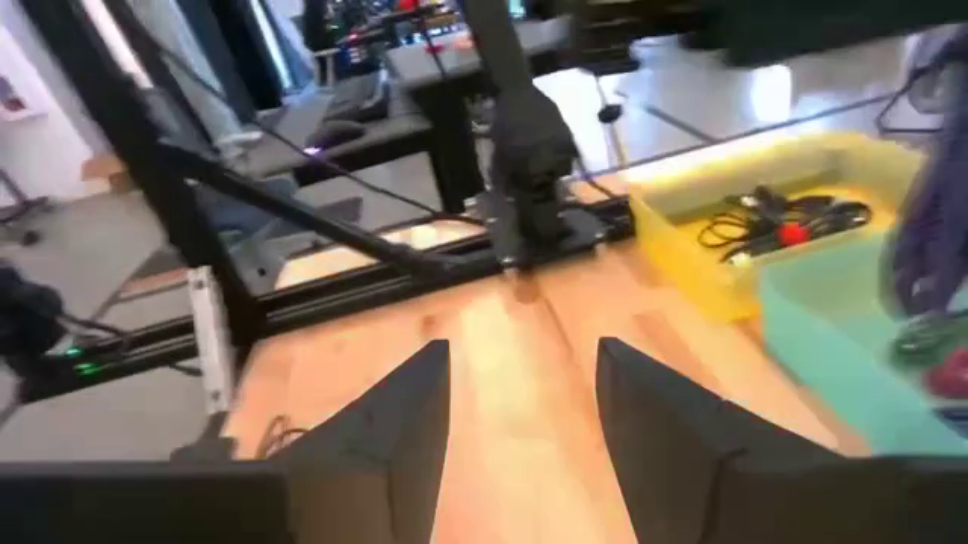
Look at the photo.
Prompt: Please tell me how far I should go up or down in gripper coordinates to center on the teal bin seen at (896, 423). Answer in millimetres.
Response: Shift 118 millimeters down.

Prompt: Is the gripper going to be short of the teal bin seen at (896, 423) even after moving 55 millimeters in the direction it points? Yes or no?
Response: yes

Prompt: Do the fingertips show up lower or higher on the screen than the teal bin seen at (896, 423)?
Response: In the photo, the fingertips appear higher than the teal bin seen at (896, 423).

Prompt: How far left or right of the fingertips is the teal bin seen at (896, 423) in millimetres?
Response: 222 millimeters right, roughly.

